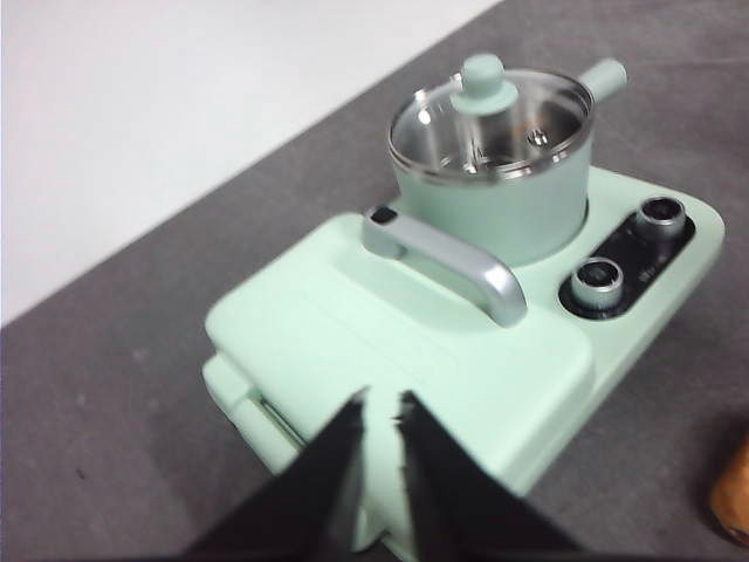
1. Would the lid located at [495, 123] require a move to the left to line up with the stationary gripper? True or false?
true
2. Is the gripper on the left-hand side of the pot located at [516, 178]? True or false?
true
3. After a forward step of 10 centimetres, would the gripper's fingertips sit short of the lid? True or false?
true
